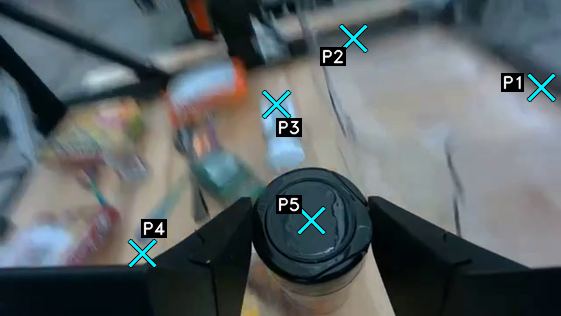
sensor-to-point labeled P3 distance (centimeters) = 37
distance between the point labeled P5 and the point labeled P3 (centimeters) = 29
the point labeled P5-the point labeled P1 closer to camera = point labeled P5
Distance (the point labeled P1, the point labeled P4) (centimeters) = 52
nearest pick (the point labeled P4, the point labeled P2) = point labeled P4
